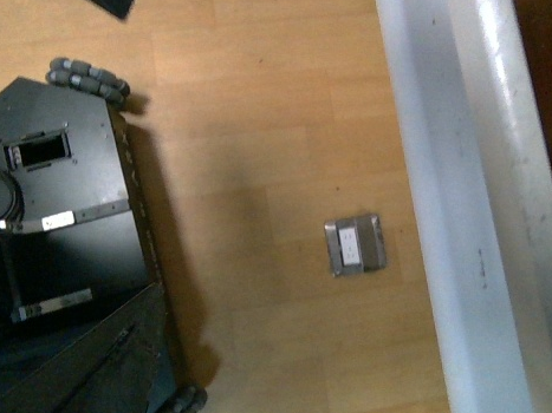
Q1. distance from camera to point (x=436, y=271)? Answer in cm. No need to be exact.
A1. Close to 24 centimetres.

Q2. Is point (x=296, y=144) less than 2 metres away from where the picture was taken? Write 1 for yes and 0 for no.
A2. 1

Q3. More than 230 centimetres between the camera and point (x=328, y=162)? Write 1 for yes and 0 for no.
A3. 0

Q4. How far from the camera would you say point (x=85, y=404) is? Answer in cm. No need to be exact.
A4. It's about 7 centimetres away.

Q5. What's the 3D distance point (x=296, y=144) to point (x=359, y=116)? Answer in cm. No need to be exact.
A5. I get 15 centimetres.

